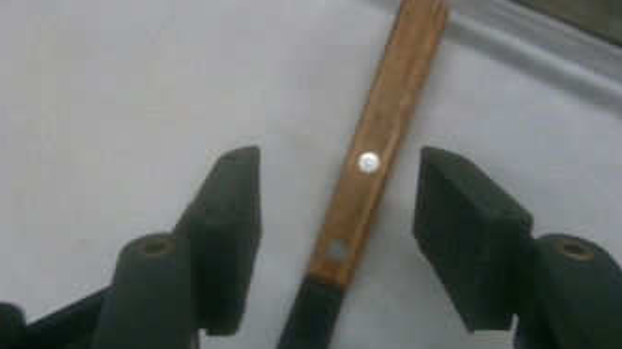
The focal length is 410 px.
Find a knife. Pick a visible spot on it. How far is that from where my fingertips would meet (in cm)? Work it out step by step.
Where the fingertips would meet: at (334, 173), depth ≈ 11.2 cm
Knife: at (419, 25), depth ≈ 13.4 cm
Forward = object depth − fingertip depth = 13.4 − 11.2 = 2.2 cm
Right of the fingertips ≈ 3.0 cm
Down from the fingertips ≈ -4.8 cm
Total distance = √(forward² + right² + down²) = √(2.2² + 3.0² + (-4.8)²) = 6.1 cm
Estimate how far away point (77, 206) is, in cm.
13.8
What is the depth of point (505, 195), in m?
0.076
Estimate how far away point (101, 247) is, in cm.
13.2
